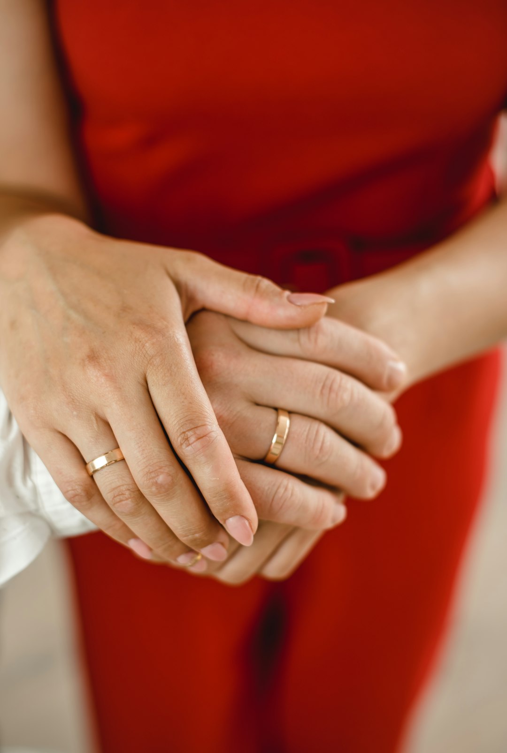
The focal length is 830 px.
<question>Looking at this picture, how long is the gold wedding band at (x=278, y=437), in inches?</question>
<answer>Around 0.8 inches.</answer>
